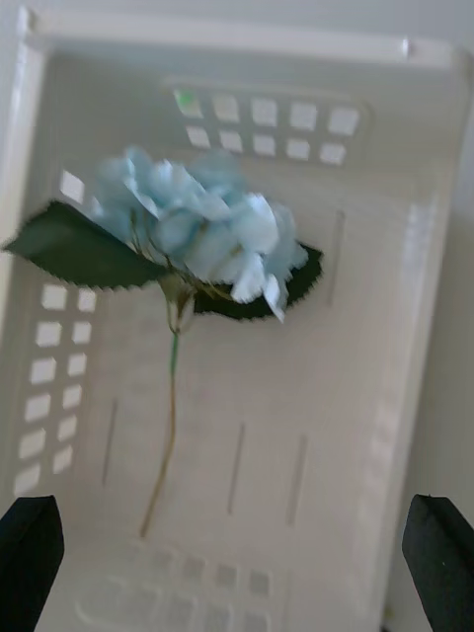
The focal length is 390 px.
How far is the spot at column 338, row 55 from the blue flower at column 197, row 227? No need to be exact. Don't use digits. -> one hundred sixteen millimetres
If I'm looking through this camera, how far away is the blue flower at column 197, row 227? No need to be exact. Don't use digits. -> two hundred thirty-one millimetres
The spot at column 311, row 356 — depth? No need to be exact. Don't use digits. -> three hundred five millimetres
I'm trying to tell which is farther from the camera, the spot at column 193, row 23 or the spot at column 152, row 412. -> the spot at column 152, row 412
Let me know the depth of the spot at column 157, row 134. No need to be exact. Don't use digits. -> two hundred ninety-six millimetres
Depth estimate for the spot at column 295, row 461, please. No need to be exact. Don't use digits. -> three hundred five millimetres
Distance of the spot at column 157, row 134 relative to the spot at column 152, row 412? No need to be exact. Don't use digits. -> two hundred nineteen millimetres
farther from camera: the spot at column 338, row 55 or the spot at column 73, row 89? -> the spot at column 73, row 89
